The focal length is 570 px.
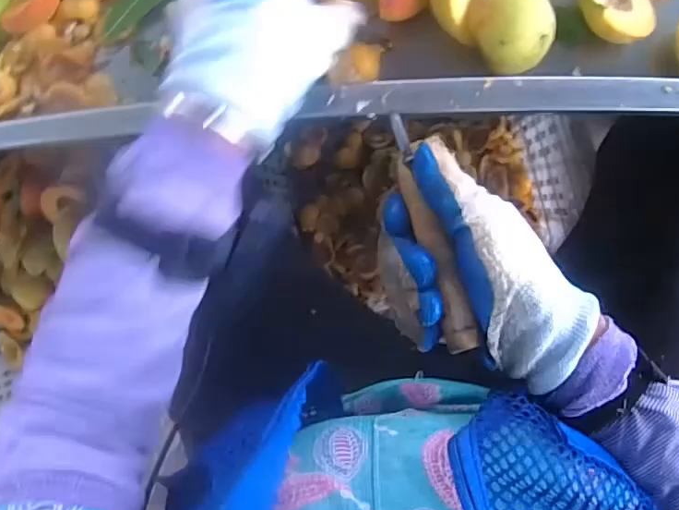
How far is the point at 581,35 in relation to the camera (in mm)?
367

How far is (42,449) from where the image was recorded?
244mm

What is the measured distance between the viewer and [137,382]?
273mm

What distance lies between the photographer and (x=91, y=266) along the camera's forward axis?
0.265m

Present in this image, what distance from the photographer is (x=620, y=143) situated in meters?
0.443

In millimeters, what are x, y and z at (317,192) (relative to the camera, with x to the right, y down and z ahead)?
(-30, -85, 772)

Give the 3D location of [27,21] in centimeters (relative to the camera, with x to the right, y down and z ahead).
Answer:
(-25.8, -19.5, 39.2)

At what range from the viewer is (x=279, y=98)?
0.279m

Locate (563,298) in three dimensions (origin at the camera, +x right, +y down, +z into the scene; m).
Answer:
(0.116, 0.024, 0.276)

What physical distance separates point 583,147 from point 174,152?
0.390 m

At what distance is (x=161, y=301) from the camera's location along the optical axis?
27.3 centimetres

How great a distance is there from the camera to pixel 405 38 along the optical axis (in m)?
0.394

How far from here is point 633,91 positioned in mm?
320
